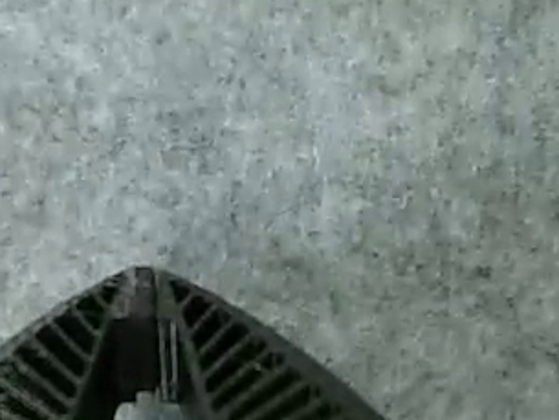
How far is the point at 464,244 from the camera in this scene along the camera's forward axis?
11.8 centimetres

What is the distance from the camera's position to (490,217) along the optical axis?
11.8cm

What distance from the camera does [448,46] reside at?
0.118 meters

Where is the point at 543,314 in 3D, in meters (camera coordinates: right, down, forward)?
(0.035, 0.014, 0.119)

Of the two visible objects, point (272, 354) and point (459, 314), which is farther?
point (459, 314)

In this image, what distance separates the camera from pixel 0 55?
113 mm

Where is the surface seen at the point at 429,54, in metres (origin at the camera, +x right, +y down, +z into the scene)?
(0.021, -0.022, 0.118)

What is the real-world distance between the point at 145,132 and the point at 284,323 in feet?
0.106

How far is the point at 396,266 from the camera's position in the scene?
11.7 centimetres

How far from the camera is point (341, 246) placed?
116 mm

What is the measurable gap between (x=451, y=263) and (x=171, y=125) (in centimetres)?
4.3

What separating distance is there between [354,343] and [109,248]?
0.118ft

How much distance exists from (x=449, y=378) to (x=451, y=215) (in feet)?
0.072

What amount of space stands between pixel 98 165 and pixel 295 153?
0.028 m

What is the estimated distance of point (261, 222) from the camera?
0.116m

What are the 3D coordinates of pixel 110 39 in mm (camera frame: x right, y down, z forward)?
(-24, -24, 115)

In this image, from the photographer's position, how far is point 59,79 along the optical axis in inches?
4.48

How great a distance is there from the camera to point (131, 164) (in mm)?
114
